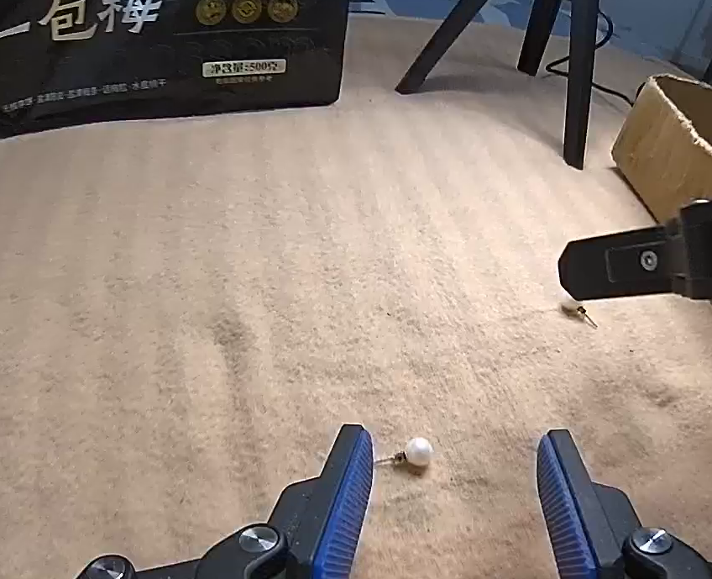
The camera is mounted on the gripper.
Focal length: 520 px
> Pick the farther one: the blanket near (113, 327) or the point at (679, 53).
the point at (679, 53)
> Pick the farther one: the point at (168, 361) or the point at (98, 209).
the point at (98, 209)
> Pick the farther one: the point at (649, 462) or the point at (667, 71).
the point at (667, 71)
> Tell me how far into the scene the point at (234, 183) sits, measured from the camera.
about 23.1 cm
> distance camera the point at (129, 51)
about 24.8 cm
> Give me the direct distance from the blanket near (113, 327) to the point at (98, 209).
about 7.0 cm
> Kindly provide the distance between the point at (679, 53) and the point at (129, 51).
about 220.5 cm
